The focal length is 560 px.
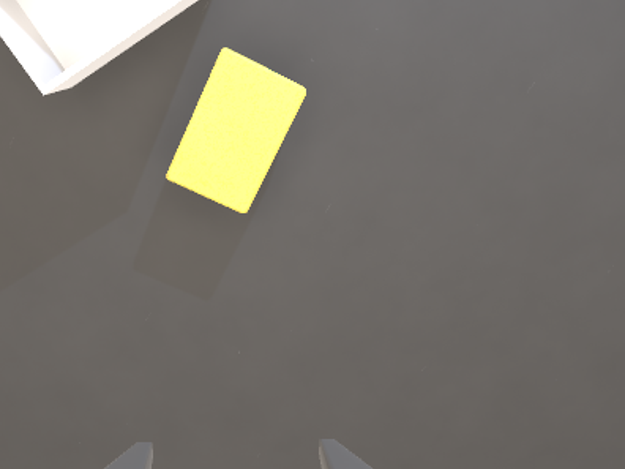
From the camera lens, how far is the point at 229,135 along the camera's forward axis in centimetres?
41.4

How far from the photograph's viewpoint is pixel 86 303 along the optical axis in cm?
47.5

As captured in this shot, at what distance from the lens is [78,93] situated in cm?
42.0

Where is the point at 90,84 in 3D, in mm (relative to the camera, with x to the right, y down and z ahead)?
(-171, -116, 419)

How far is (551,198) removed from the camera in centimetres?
50.3

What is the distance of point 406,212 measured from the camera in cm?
48.9

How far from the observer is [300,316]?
0.507 meters

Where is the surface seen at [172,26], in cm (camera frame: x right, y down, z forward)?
(-10.5, -15.6, 41.5)

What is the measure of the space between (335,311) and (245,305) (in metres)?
0.081

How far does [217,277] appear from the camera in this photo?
1.588ft

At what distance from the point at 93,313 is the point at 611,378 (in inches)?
19.31

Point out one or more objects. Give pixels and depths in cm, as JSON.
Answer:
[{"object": "sponge", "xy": [235, 131], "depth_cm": 41.4}, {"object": "bin", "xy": [76, 19], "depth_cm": 40.1}]

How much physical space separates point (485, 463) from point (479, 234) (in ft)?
0.813

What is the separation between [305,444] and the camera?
1.815ft
